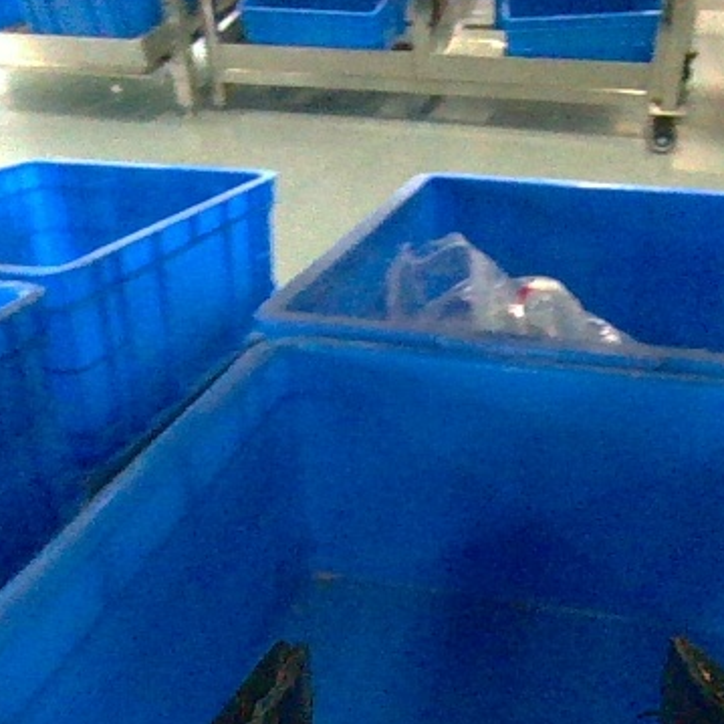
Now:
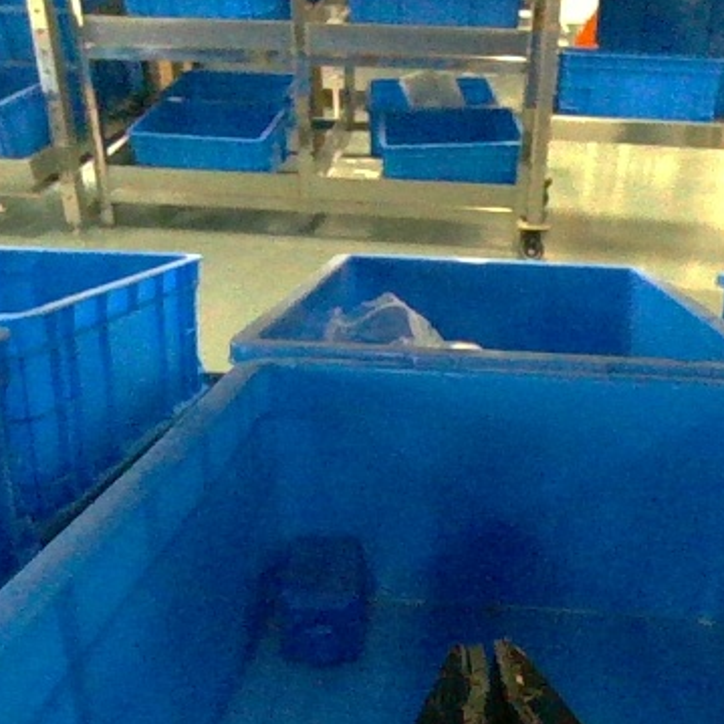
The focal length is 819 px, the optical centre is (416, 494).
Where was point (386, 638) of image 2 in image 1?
[401, 633]
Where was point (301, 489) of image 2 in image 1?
[325, 471]
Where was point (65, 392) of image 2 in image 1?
[116, 339]
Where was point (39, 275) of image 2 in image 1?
[118, 193]
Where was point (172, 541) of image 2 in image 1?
[141, 572]
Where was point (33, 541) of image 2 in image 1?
[80, 493]
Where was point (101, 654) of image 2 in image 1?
[36, 717]
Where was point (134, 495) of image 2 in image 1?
[85, 541]
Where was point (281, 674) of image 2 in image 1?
hidden
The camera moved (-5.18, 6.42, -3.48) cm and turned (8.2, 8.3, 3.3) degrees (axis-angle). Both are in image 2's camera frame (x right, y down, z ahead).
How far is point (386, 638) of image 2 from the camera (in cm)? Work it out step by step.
Match in image 1: (401, 633)
Lens distortion: small
With the camera's turn undone = (401, 633) rotated by (-8.2, -8.3, -3.3) degrees = (290, 764)
Shift in y = 764 - 638 = 126 px
Pixels from centre = 764 - 494 = 270 px
Depth = (focal length * move down - pixels from centre * move ahead) / shift = (819 * 6.42 - 270 * (-3.48)) / 126 = (5257.98 - (-939.6)) / 126 = 6197.58 / 126 = 49.2 cm
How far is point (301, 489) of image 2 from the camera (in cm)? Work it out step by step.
Match in image 1: (325, 471)
Lens distortion: small
With the camera's turn undone = (325, 471) rotated by (-8.2, -8.3, -3.3) degrees = (203, 599)
Shift in y = 599 - 489 = 110 px
Pixels from centre = 599 - 494 = 105 px
Depth = (focal length * move down - pixels from centre * move ahead) / shift = (819 * 6.42 - 105 * (-3.48)) / 110 = (5257.98 - (-365.4)) / 110 = 5623.38 / 110 = 51.1 cm
